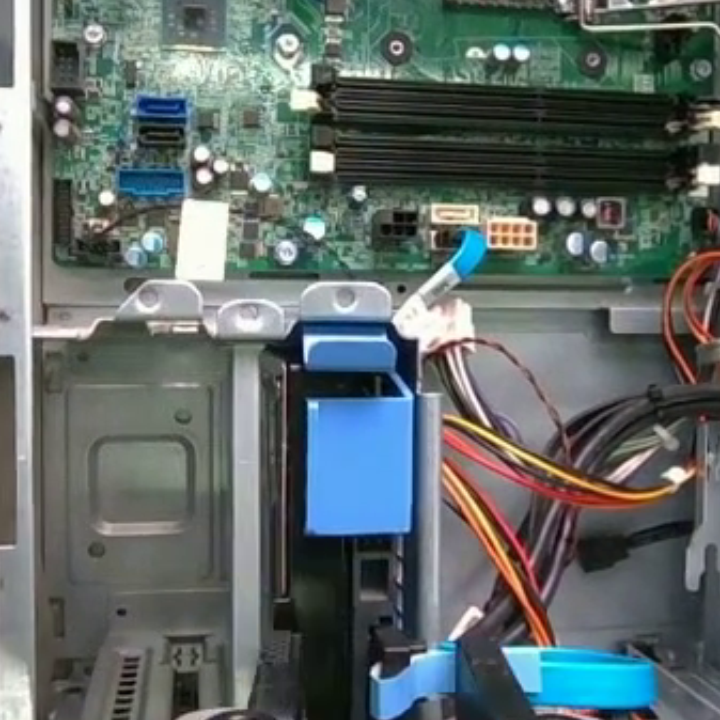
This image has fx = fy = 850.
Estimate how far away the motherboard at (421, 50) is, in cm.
30.8
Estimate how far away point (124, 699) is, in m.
0.25
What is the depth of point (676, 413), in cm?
27.6
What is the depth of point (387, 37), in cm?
29.9
